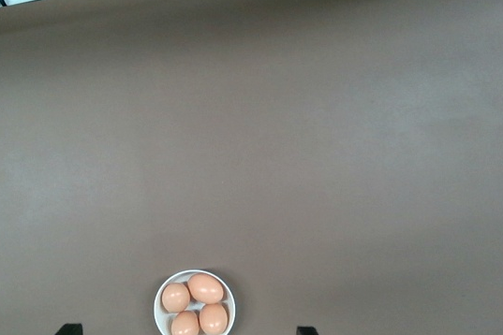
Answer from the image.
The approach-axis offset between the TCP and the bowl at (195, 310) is 38 centimeters.
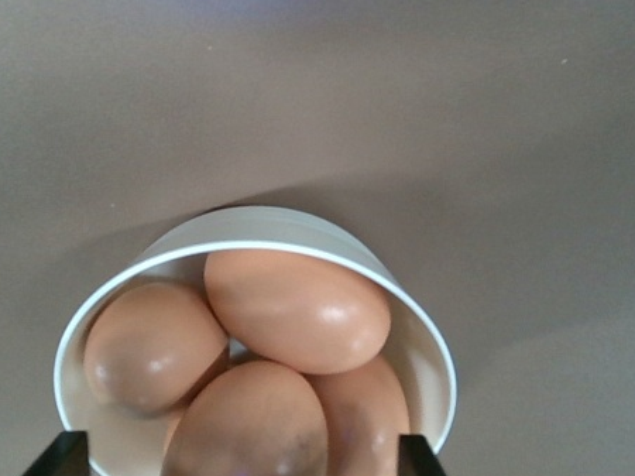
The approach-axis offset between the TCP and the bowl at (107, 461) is 2 centimeters.
